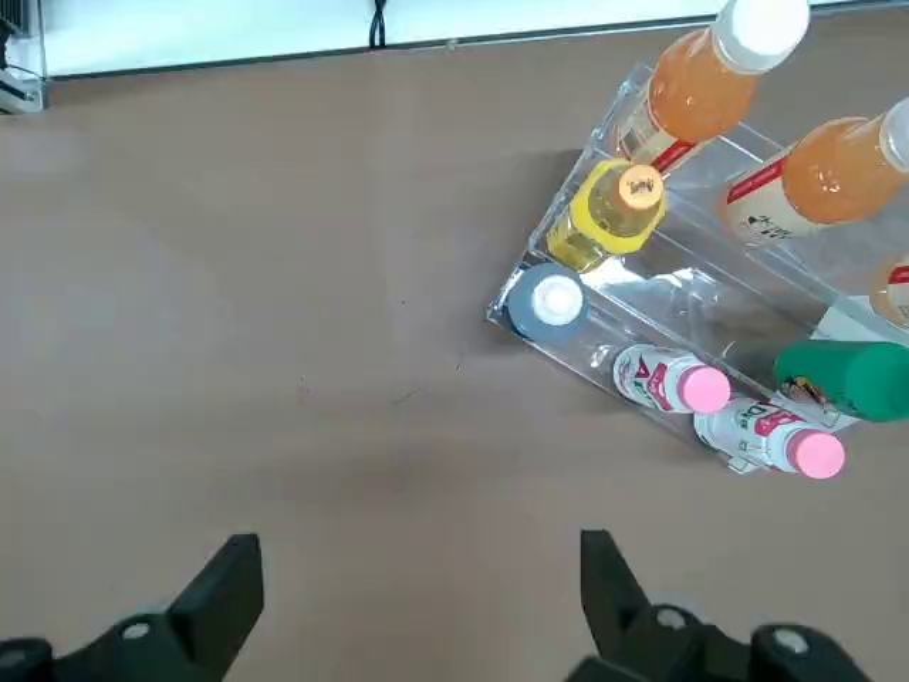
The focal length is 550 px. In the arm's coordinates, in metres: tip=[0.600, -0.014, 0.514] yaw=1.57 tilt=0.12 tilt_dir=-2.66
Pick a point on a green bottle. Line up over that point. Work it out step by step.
Green bottle: pixel (854, 377)
Where the gripper would land: (474, 384)
Error right in the image ≈ 0.309 m
Error up in the image ≈ 0.022 m
Image right, in the arm's axes = (cos(yaw), sin(yaw)) = (cos(1.57), sin(1.57)) = (0.001, 1.000)
Image up, in the arm's axes = (-sin(yaw), cos(yaw)) = (-1.000, 0.001)
Move = error right * image right + error up * image up = 0.309 * (0.001, 1.000) + 0.022 * (-1.000, 0.001) = (-0.022, 0.309) m
Goal = tip + move = (0.600, -0.014) + (-0.022, 0.309) = (0.578, 0.295) m
Length of the move = sqrt((-0.022)^2 + 0.309^2) = 0.310 m
Lined up to begin with (within 0.02 m)? 0.310 >= 0.02, so no
